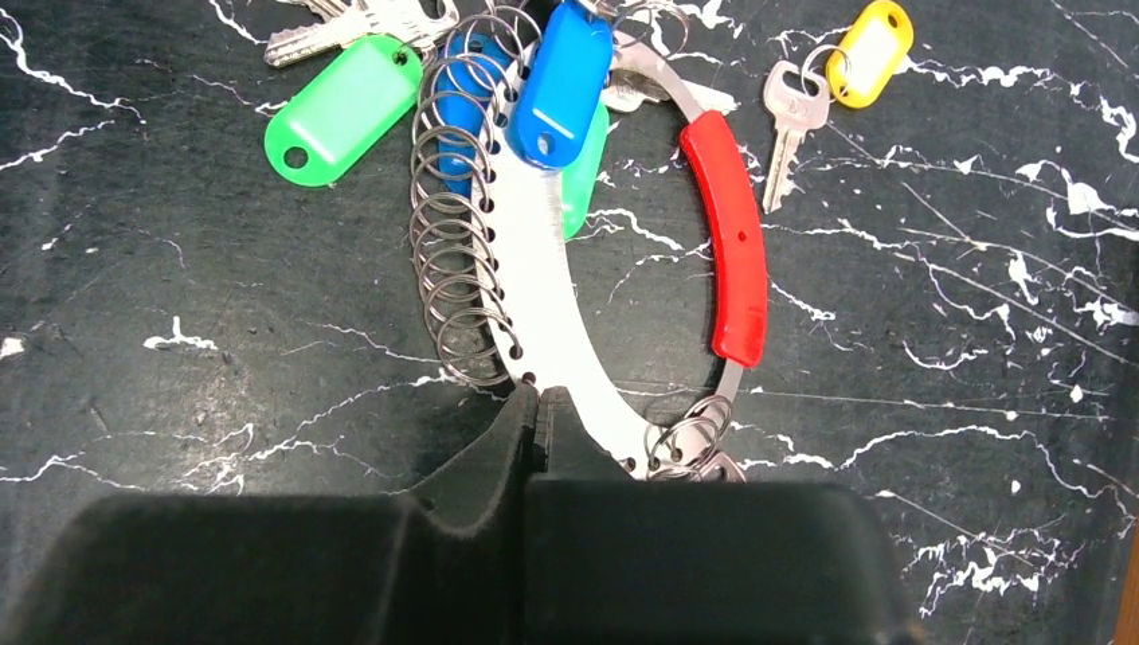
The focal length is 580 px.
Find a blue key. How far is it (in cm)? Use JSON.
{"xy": [563, 86], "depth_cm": 15.8}
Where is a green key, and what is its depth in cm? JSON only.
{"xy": [353, 101], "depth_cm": 15.5}
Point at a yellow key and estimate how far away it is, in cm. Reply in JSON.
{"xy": [876, 43], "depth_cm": 20.6}
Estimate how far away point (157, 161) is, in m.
0.15
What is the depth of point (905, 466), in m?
0.20
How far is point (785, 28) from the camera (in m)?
0.20
